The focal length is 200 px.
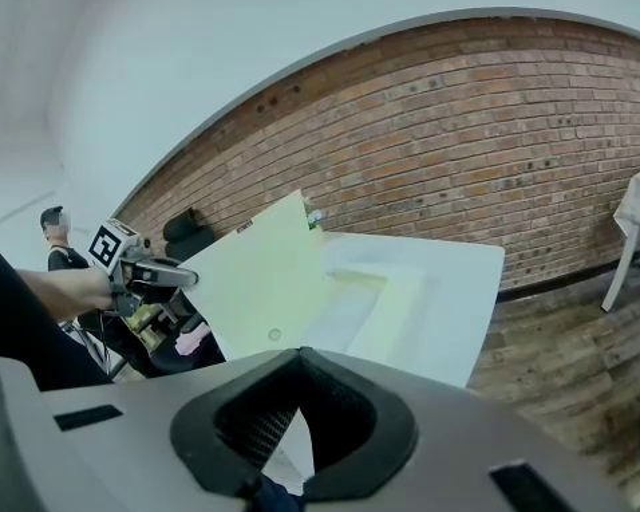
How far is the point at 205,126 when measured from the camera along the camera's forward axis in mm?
815

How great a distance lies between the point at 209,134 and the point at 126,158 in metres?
0.684

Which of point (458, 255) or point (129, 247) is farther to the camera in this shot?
point (458, 255)

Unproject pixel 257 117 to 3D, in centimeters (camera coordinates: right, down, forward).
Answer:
(-28.7, -66.7, 82.6)

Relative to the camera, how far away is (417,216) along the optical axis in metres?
0.928

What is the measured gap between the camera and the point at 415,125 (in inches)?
28.43

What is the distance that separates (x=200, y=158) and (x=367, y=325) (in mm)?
1220

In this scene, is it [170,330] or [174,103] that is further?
[170,330]

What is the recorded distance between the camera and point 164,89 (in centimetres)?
65.4

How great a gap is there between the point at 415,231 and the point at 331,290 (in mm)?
652

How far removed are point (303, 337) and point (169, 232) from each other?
1292mm

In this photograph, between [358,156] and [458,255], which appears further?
[358,156]

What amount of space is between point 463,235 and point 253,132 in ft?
3.810

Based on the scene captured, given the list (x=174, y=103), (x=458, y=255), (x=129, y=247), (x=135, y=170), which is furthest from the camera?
(x=135, y=170)

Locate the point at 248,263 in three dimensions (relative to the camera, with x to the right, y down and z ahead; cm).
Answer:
(-13.5, 1.4, 36.8)

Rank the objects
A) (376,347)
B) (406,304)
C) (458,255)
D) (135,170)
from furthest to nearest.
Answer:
(135,170) > (458,255) > (406,304) > (376,347)

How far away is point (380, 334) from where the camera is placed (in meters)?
0.374

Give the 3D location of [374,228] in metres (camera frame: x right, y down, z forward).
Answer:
(0.276, -0.138, 1.014)

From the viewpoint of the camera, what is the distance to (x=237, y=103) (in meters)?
0.739

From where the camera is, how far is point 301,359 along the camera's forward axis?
101mm

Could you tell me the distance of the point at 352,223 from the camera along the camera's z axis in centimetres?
102.3

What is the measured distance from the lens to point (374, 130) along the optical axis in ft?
2.534

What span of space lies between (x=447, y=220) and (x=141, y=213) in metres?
2.240
